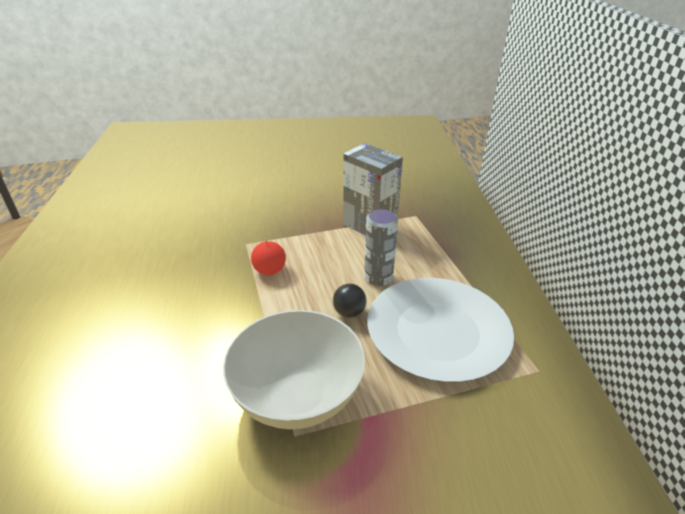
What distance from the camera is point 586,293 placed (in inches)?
41.85

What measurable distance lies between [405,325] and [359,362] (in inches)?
6.16

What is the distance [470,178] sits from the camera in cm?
120.2

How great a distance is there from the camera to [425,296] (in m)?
0.839

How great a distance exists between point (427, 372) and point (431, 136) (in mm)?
886

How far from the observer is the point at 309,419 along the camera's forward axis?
57.4 centimetres

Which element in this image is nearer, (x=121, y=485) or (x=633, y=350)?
(x=121, y=485)

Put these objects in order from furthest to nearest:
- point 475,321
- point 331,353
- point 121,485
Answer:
point 475,321, point 331,353, point 121,485

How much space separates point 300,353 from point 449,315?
0.260 meters

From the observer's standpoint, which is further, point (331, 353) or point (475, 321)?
point (475, 321)

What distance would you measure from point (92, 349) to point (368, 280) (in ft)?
1.507

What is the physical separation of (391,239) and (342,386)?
0.264 metres

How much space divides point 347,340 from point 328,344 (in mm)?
37

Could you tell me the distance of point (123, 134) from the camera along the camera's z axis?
1.410m

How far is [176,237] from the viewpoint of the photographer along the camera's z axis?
3.254 ft

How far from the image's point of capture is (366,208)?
95.9cm

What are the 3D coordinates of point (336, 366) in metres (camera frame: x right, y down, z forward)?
(-0.008, 0.158, 0.701)

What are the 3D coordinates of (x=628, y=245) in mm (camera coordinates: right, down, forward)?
(538, -22, 915)

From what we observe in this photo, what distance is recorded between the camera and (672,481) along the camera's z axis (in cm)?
82.4

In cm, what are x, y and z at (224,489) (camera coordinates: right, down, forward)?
(-14.0, 27.6, 57.6)

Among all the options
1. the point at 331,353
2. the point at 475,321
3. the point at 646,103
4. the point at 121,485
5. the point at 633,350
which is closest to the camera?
the point at 121,485

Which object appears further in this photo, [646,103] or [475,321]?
[646,103]

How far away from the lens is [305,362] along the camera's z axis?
721mm
